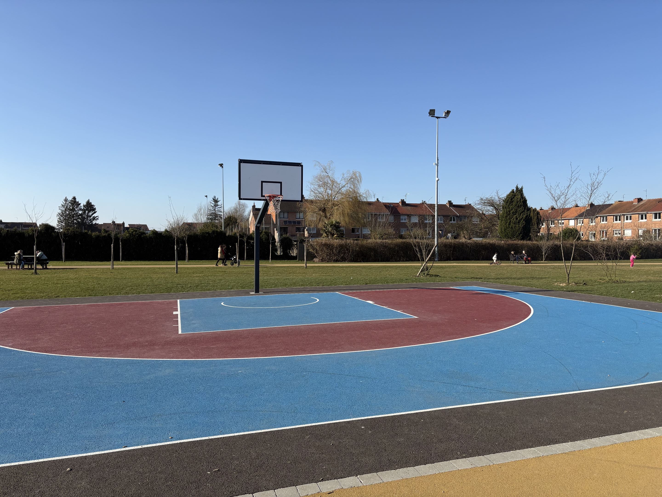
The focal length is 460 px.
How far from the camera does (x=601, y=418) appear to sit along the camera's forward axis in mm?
4910

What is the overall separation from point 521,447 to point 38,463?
428 cm

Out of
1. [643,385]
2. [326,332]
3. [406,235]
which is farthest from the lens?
[406,235]

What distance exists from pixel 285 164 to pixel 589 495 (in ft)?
51.3

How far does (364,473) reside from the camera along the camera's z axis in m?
3.73

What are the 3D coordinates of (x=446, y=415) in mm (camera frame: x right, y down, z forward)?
(1272, 1838, 5027)

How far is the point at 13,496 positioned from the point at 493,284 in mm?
19238

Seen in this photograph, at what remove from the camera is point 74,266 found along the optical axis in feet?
106

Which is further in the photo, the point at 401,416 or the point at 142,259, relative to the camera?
the point at 142,259

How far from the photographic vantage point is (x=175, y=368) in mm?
6930

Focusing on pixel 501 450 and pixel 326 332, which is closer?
pixel 501 450

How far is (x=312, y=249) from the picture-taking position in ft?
135

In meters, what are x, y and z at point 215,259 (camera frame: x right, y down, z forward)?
(-11.65, 1.07, 45.75)

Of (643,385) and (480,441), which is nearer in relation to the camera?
(480,441)

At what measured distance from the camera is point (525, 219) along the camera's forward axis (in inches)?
2520

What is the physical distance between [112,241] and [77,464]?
3557 centimetres

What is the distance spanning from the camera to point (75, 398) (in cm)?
556

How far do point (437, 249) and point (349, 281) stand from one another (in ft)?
81.3

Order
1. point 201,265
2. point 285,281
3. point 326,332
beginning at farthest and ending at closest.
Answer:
point 201,265, point 285,281, point 326,332

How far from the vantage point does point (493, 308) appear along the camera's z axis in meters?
13.2

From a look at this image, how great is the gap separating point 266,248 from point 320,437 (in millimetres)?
43916

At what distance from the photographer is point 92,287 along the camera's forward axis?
18.1 m

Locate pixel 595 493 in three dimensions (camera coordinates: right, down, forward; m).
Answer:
(1.97, 1.82, 3.39)
